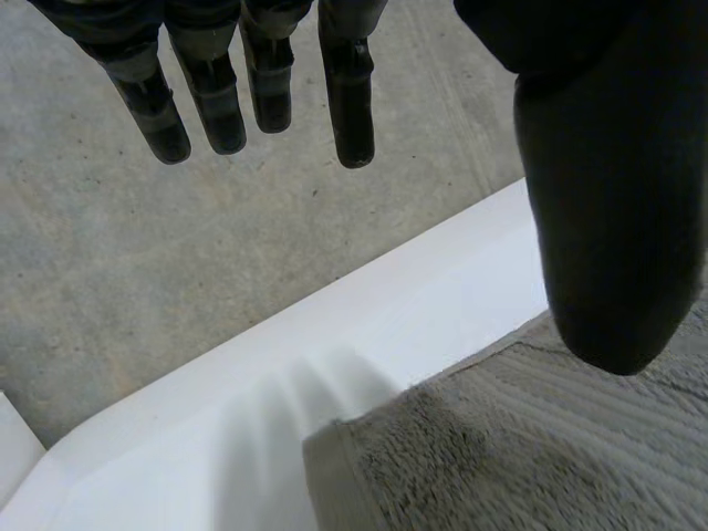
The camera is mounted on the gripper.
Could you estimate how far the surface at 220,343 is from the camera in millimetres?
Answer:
around 473 mm
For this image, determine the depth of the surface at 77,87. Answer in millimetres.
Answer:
around 410 mm
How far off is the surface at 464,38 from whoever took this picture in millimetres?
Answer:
around 530 mm
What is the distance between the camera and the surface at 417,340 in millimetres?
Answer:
around 259 mm
